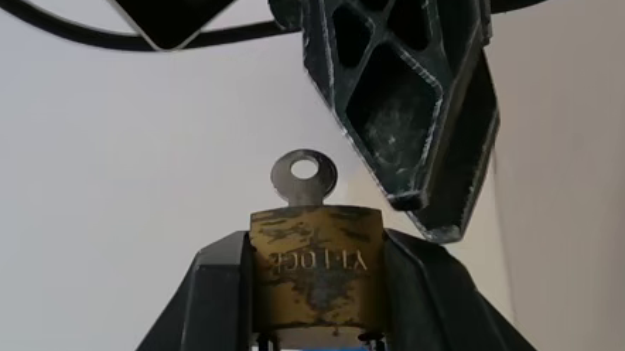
How wide is the brass padlock located at <320, 297>, so I know how far to open the claw? In millimetres, please. Roughly is fine. -> 21
How long does the brass padlock located at <320, 297> measure from end to end? In millimetres, please. Roughly is fine. -> 33
What distance separates the brass padlock located at <320, 297> from the camera? In millimetres, please. Roughly is fine. -> 88
